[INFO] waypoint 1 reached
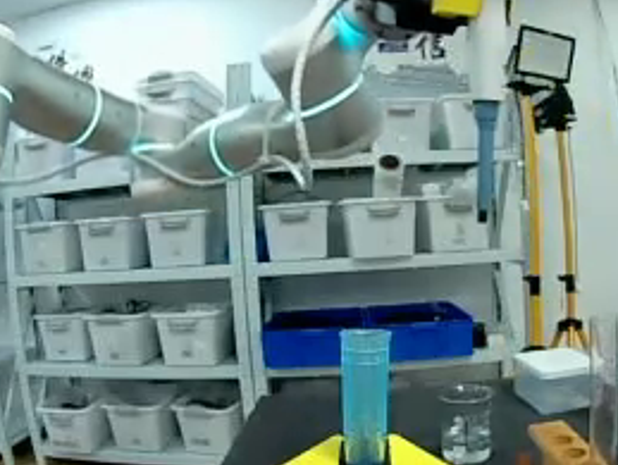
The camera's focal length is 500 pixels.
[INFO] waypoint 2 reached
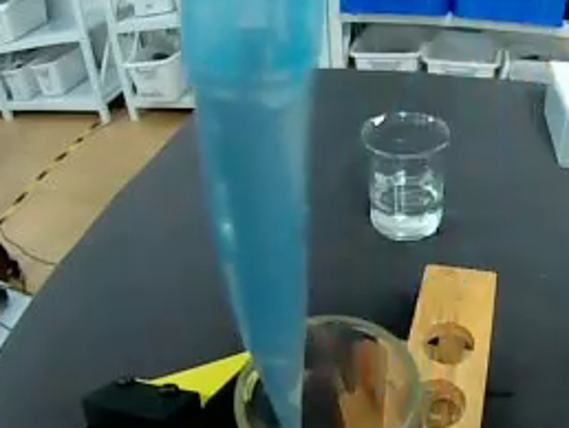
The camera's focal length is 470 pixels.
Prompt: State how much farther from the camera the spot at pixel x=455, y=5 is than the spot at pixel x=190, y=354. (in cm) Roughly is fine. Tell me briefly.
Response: 116 centimeters more distance.

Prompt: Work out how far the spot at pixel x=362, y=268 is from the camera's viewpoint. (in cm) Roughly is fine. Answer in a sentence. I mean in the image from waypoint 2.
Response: It's roughly 34 centimeters from the lens.

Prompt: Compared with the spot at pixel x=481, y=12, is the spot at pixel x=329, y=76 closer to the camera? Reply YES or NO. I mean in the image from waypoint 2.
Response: YES

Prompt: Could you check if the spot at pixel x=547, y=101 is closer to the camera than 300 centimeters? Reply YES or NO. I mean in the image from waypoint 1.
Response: YES

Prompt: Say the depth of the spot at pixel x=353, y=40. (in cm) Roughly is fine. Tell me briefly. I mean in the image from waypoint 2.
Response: Close to 196 centimeters.

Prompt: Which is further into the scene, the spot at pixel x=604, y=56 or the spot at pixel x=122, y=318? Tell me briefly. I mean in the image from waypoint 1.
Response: Probably the spot at pixel x=604, y=56.

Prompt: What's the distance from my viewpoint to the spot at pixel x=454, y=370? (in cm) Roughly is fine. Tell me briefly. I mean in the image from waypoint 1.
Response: Looks like 228 centimeters.

